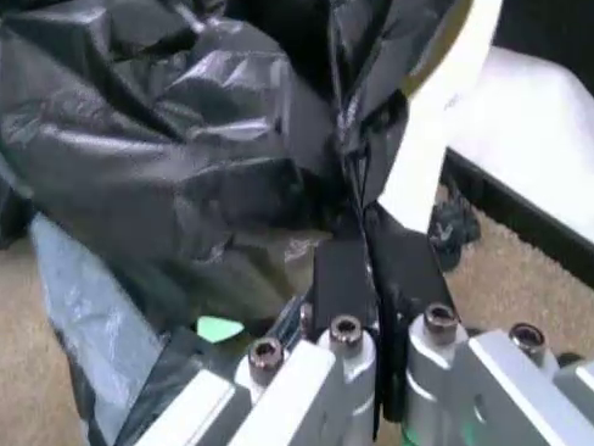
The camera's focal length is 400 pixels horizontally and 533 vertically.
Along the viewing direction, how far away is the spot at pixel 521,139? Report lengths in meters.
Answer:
0.485 m, roughly.
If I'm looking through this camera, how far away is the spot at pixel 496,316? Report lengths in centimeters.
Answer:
Approximately 51.1 cm.
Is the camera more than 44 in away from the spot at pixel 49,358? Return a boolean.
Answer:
False
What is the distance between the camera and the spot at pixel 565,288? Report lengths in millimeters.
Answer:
Roughly 518 mm from the viewpoint.
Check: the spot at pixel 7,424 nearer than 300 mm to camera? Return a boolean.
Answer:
False
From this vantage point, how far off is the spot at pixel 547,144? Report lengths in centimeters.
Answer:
Its depth is about 46.6 cm.
